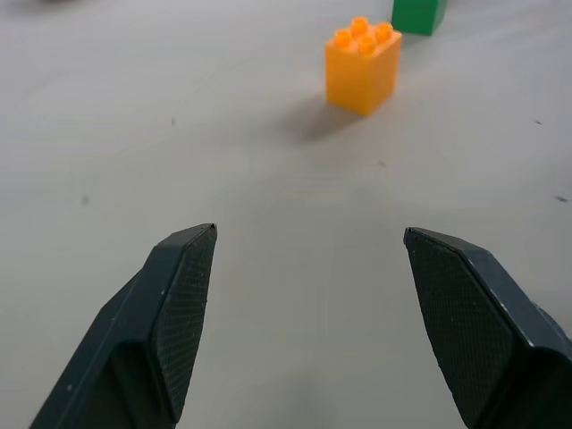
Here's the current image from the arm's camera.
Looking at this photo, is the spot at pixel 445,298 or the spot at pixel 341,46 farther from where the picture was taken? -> The spot at pixel 341,46
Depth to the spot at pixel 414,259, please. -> About 97 mm
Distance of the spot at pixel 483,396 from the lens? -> About 65 mm
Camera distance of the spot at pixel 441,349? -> About 79 mm
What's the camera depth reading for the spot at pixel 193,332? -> About 77 mm
